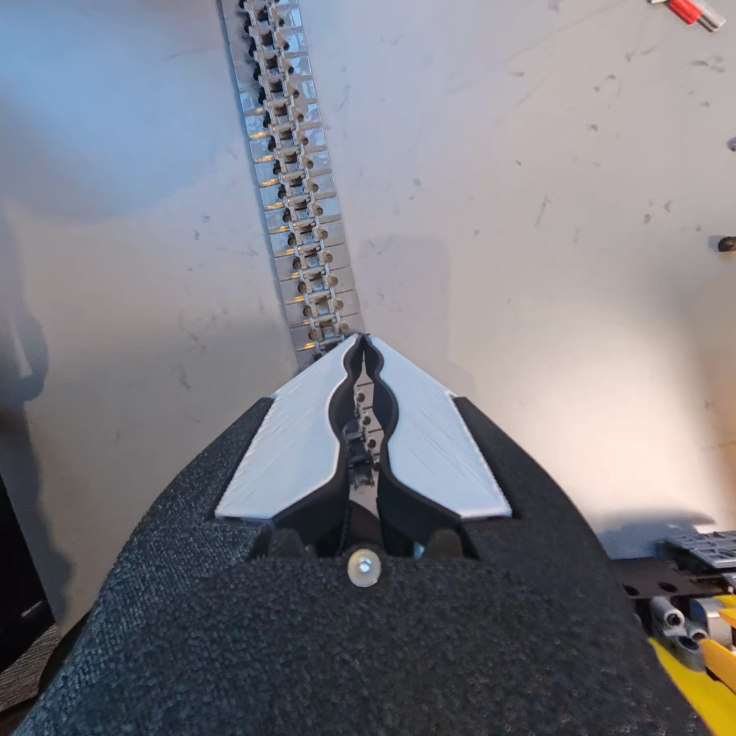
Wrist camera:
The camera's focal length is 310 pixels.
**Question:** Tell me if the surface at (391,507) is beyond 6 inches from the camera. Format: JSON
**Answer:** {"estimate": false}

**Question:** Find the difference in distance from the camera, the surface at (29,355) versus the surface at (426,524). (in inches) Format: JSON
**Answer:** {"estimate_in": 3.5}

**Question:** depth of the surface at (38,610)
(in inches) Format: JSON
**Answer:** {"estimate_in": 6.7}

